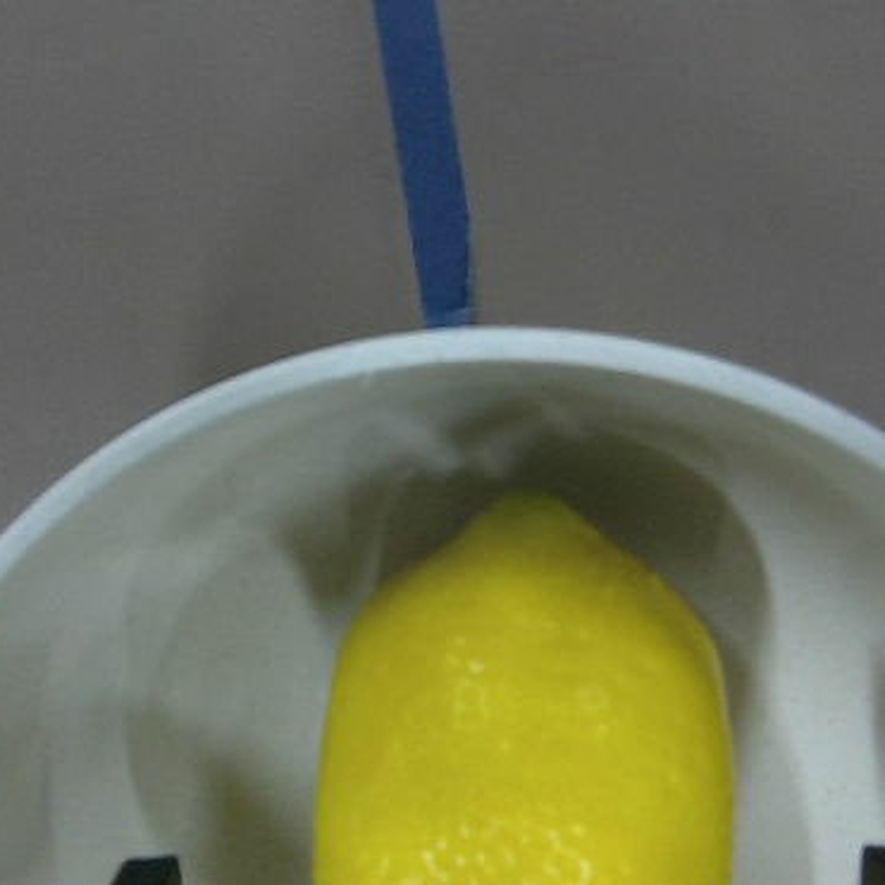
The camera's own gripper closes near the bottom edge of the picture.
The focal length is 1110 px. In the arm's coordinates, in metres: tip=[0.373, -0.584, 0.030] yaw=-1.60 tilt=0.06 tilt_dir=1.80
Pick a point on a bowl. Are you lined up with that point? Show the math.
Bowl: at (25, 692)
Going straight down, the gripper lands at: (513, 876)
Error right in the picture ≈ -0.063 m
Error up in the picture ≈ 0.033 m
Picture right, in the arm's axes = (cos(yaw), sin(yaw)) = (cos(-1.60), sin(-1.60)) = (-0.029, -1.000)
Picture up, in the arm's axes = (-sin(yaw), cos(yaw)) = (1.000, -0.029)
Move = error right × picture right + error up × picture up = -0.063 × (-0.029, -1.000) + 0.033 × (1.000, -0.029) = (0.035, 0.062) m
New position = tip + move = (0.373, -0.584) + (0.035, 0.062) = (0.408, -0.522) m
Length of the move = √(0.035² + 0.062²) = 0.071 m
Lined up (within 0.02 m)? 0.071 ≥ 0.02, so no
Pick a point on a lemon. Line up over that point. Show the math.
Lemon: at (523, 795)
Going straight down, the gripper lands at: (513, 876)
Error right in the picture ≈ 0.001 m
Error up in the picture ≈ 0.021 m
Picture right, in the arm's axes = (cos(yaw), sin(yaw)) = (cos(-1.60), sin(-1.60)) = (-0.029, -1.000)
Picture up, in the arm's axes = (-sin(yaw), cos(yaw)) = (1.000, -0.029)
Move = error right × picture right + error up × picture up = 0.001 × (-0.029, -1.000) + 0.021 × (1.000, -0.029) = (0.021, -0.002) m
New position = tip + move = (0.373, -0.584) + (0.021, -0.002) = (0.394, -0.586) m
Length of the move = √(0.021² + (-0.002)²) = 0.021 m
Lined up before moving (within 0.02 m)? 0.021 ≥ 0.02, so no
